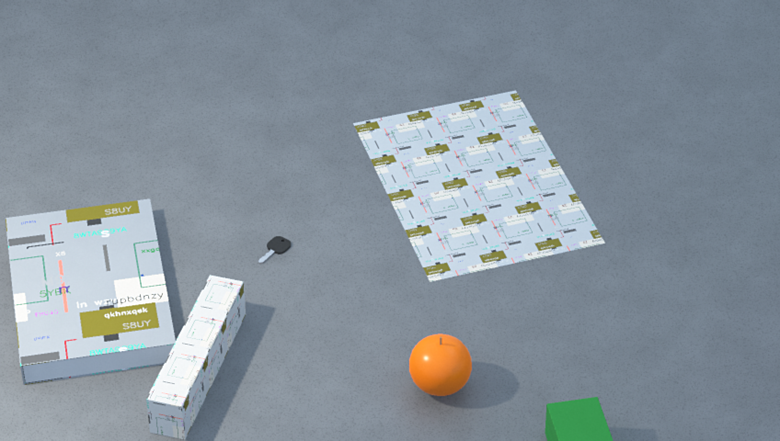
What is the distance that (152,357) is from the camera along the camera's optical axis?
2.329 meters

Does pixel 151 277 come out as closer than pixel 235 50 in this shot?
Yes

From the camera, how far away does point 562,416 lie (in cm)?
221.4

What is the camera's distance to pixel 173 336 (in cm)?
232.7

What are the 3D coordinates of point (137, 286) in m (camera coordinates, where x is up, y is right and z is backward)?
(-0.072, -0.277, -2.387)

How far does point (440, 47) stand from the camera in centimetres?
276.0

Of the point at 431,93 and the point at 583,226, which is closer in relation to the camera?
the point at 583,226

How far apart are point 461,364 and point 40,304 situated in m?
0.468

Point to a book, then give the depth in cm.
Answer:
[88, 291], 238.1 cm

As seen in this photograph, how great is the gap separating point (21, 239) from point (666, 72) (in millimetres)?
832

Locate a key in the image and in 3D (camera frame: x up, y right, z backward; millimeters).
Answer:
(276, 247), at (-31, -129, -2472)

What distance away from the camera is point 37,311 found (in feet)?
7.734

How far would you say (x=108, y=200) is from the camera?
2540 millimetres

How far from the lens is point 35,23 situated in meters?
2.804

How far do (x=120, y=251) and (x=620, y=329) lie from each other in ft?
1.839

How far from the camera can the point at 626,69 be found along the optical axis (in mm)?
2723

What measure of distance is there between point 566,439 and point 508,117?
57.8 cm

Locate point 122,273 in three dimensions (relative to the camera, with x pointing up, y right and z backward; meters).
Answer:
(-0.058, -0.295, -2.403)
